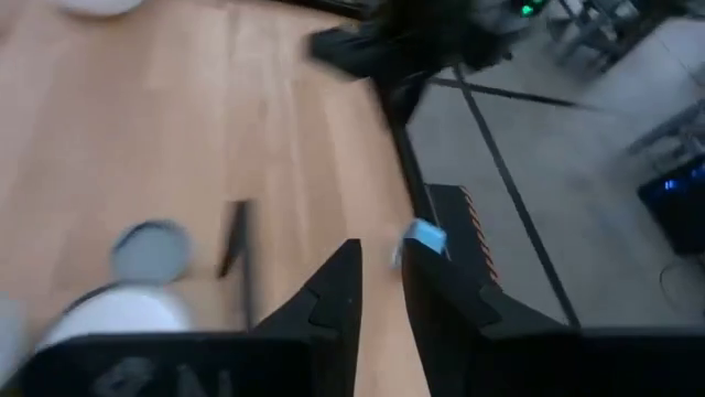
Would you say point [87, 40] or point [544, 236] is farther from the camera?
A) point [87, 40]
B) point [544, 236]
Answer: B
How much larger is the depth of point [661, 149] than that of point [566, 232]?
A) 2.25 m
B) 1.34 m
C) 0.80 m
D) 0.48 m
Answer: C
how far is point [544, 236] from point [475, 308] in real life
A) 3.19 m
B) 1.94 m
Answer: B
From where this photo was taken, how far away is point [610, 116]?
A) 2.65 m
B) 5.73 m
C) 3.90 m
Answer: A
